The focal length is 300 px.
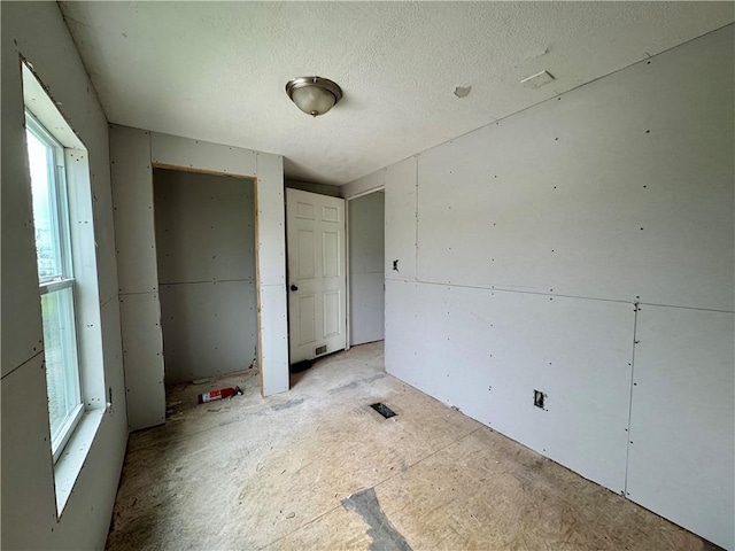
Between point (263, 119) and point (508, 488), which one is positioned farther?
point (263, 119)

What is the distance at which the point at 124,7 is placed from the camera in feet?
3.72

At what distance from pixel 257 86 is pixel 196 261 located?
2.15m

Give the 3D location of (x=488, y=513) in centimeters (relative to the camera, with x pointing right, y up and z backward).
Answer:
(62, -121, -151)

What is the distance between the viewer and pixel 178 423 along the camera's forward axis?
2.33m

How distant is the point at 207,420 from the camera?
2.35 metres

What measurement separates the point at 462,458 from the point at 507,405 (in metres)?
0.50

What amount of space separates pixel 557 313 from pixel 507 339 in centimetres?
39

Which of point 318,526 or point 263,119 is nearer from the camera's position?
point 318,526

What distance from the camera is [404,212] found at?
2.93 m

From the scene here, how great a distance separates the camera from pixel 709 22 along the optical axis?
1222 mm

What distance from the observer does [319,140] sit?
2.42m

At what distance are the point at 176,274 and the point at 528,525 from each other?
343 centimetres

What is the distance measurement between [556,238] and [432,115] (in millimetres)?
1128

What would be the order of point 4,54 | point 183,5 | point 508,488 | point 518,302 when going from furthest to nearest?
point 518,302 → point 508,488 → point 183,5 → point 4,54

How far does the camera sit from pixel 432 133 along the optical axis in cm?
230

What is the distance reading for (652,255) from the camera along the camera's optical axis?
57.6 inches

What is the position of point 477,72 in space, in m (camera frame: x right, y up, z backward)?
(0.57, 1.05, -1.54)

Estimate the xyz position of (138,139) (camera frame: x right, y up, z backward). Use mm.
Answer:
(-1687, 1002, -2182)

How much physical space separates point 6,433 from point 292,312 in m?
2.80

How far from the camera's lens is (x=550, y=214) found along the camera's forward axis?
1831mm

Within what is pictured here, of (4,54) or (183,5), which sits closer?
(4,54)

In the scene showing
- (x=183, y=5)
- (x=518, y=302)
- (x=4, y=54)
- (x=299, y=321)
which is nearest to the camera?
(x=4, y=54)
